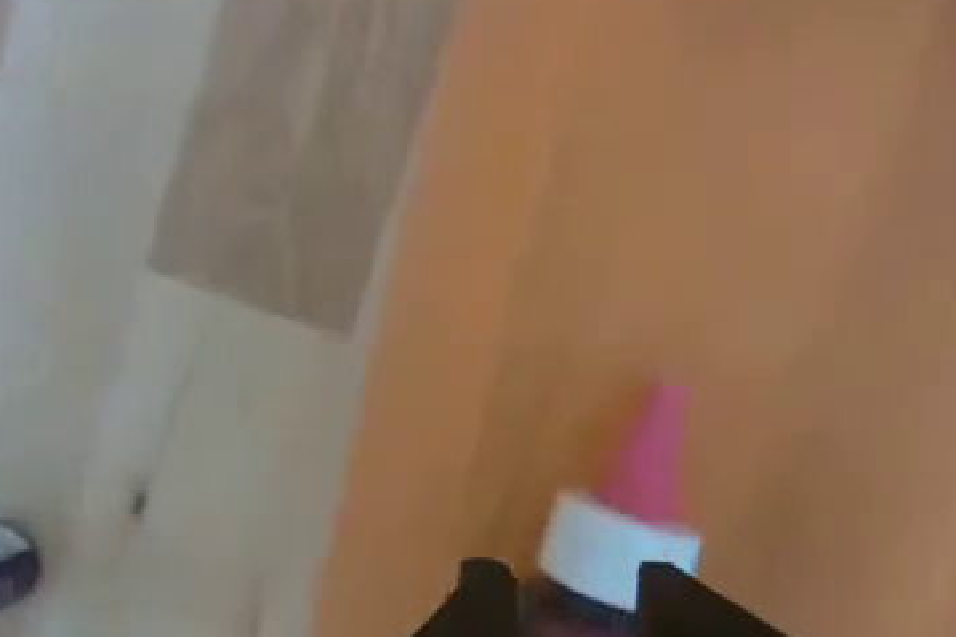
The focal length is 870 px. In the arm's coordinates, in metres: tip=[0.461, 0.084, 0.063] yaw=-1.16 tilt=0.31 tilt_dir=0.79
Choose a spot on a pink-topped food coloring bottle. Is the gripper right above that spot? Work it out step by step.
Pink-topped food coloring bottle: at (613, 531)
Where the gripper would land: (584, 538)
Gap right in the picture ≈ 0.005 m
Gap up in the picture ≈ 0.001 m
Picture right, in the arm's axes = (cos(yaw), sin(yaw)) = (cos(-1.16), sin(-1.16)) = (0.399, -0.917)
Picture up, in the arm's axes = (-sin(yaw), cos(yaw)) = (0.917, 0.399)
Move = gap right × picture right + gap up × picture up = 0.005 × (0.399, -0.917) + 0.001 × (0.917, 0.399) = (0.003, -0.004) m
Target = tip + move = (0.461, 0.084) + (0.003, -0.004) = (0.464, 0.080) m
Length of the move = √(0.003² + (-0.004)²) = 0.005 m
Lined up (within 0.02 m)? 0.005 < 0.02, so yes
